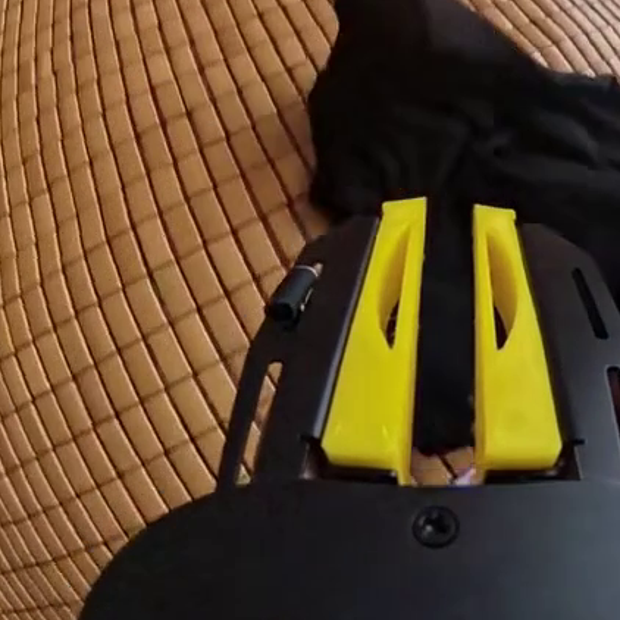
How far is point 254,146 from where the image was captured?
0.36 meters

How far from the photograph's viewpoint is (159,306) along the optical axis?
347 mm

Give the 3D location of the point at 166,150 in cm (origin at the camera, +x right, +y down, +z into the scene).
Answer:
(-13.9, -13.5, 36.2)

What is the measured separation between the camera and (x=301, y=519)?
0.06m

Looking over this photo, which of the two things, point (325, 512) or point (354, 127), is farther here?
point (354, 127)

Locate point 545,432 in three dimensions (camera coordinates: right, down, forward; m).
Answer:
(0.038, 0.023, 0.062)

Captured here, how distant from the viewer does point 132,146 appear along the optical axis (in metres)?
0.36

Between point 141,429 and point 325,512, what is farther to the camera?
point 141,429

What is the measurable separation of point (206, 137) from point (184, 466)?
10.91 inches

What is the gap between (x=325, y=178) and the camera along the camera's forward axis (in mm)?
338

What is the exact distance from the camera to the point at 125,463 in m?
0.34

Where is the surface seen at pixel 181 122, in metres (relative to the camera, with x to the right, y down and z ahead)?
(-0.130, -0.164, 0.365)

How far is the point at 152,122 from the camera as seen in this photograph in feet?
1.20

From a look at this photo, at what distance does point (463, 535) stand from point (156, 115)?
0.42 meters

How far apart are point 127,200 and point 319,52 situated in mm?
233

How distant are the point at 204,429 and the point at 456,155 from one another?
30.4 centimetres

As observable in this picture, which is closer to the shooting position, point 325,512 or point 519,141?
point 325,512

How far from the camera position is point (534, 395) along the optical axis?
2.64 inches

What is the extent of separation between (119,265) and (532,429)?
0.36 meters

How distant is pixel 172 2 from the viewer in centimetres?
38.3

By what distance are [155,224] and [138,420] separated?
161 mm
